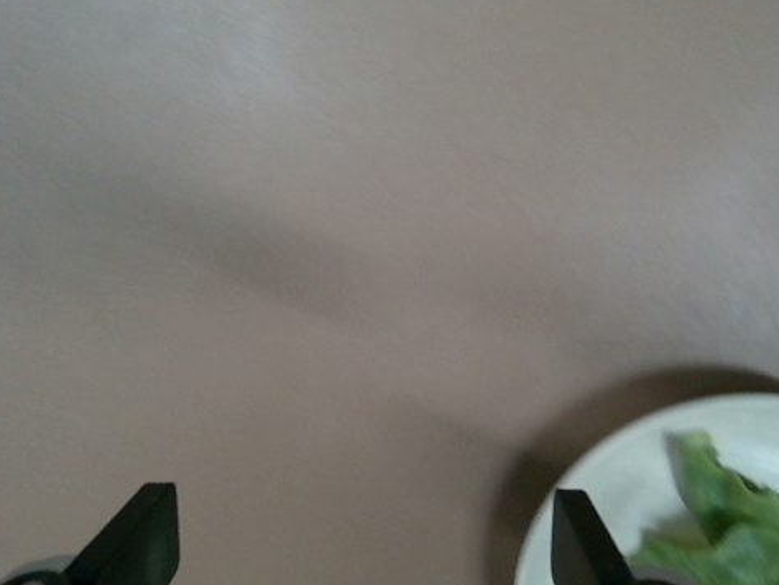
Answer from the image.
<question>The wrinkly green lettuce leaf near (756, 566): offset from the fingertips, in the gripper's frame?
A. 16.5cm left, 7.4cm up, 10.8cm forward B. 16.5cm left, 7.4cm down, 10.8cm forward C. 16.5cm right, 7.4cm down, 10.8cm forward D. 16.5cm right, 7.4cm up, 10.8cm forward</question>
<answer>C</answer>
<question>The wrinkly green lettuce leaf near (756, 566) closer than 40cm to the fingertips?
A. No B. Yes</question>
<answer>B</answer>
